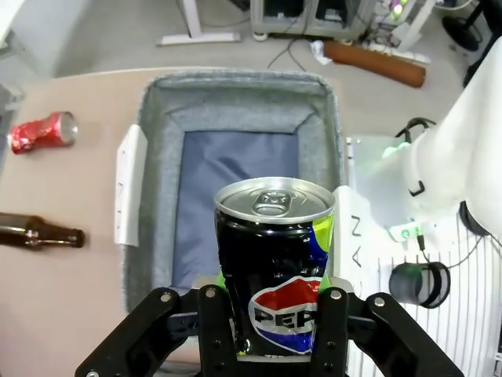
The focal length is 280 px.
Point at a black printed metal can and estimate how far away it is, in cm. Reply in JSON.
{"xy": [274, 220], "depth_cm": 10.4}
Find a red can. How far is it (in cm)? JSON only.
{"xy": [56, 129], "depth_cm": 36.5}
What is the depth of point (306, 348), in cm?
11.2
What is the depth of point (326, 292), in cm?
11.0
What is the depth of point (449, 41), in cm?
141.5
